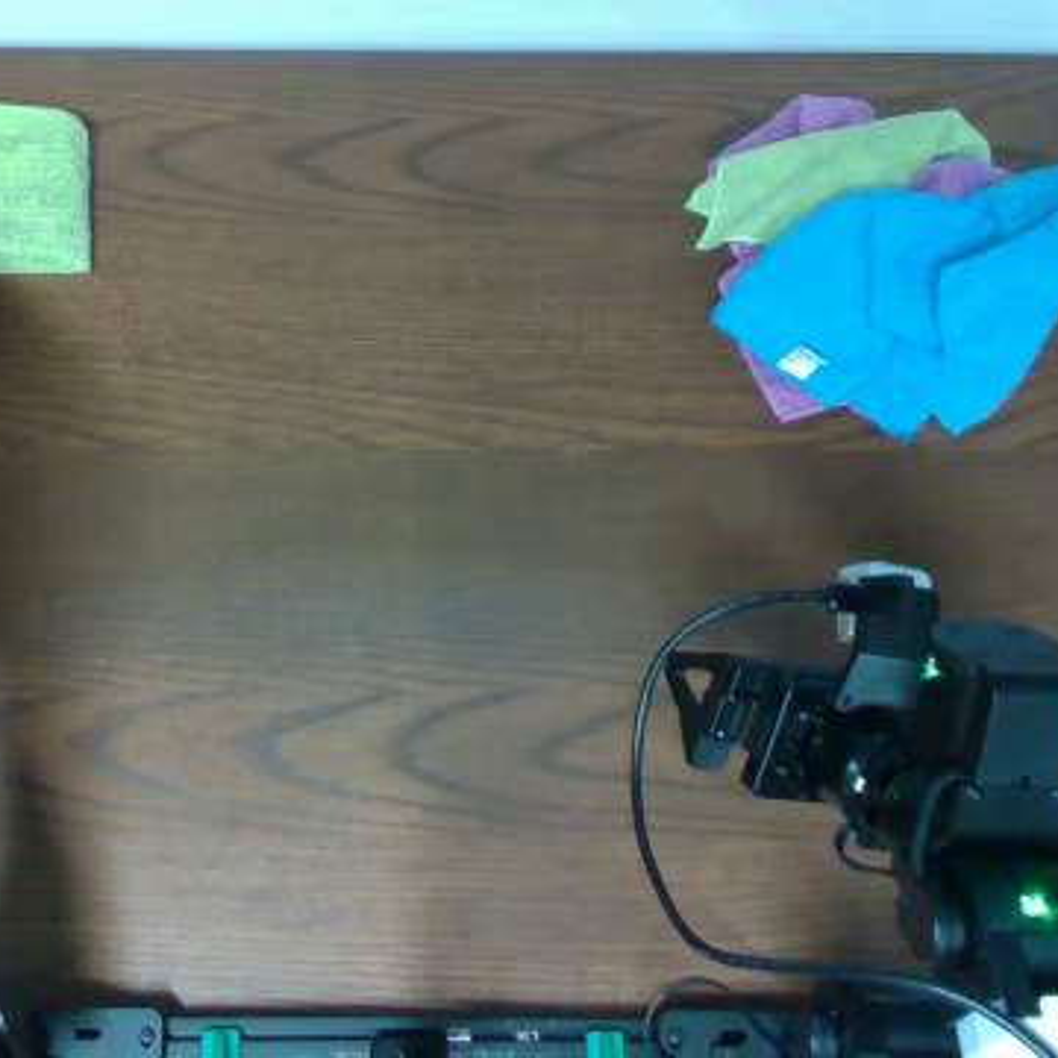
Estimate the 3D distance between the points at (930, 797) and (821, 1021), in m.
0.154
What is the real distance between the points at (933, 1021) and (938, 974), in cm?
13.1
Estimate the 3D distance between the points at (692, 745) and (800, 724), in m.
0.059
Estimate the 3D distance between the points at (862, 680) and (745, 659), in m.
0.121
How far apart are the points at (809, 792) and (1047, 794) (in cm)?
14.3
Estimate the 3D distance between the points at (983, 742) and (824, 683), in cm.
12.1
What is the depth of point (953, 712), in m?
0.597
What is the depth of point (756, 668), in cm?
69.4
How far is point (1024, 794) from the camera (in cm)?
58.1
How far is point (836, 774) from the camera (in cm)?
67.6
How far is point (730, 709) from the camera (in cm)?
69.7
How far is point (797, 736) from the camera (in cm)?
69.2
